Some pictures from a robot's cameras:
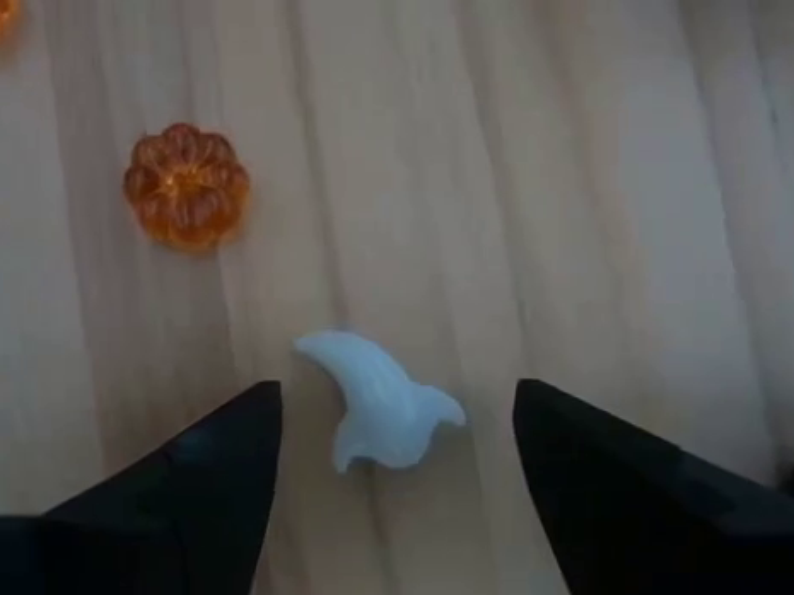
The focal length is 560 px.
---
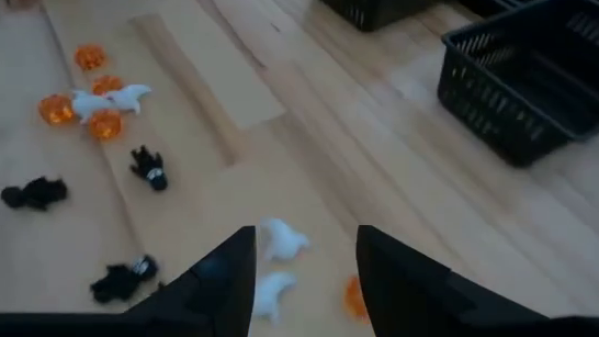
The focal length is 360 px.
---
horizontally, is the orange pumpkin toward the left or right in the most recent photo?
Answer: left
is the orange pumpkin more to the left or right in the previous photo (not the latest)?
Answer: left
